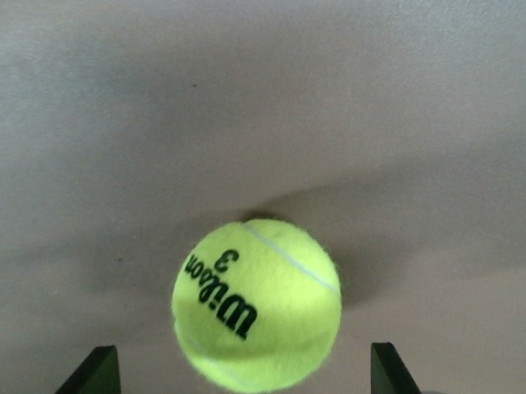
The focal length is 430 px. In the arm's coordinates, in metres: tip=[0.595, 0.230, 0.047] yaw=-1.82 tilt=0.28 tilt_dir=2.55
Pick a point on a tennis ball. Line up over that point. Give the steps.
Tennis ball: at (256, 303)
Spot straight below the gripper: (245, 352)
Error right in the picture ~ 0.004 m
Error up in the picture ~ 0.027 m
Picture right, in the arm's axes = (cos(yaw), sin(yaw)) = (cos(-1.82), sin(-1.82)) = (-0.247, -0.969)
Picture up, in the arm's axes = (-sin(yaw), cos(yaw)) = (0.969, -0.247)
Move = error right * picture right + error up * picture up = 0.004 * (-0.247, -0.969) + 0.027 * (0.969, -0.247) = (0.025, -0.011) m
Goal = tip + move = (0.595, 0.230) + (0.025, -0.011) = (0.620, 0.219) m
Length of the move = sqrt(0.025**2 + (-0.011)**2) = 0.027 m
Lined up already (within 0.02 m)? 0.027 >= 0.02, so no
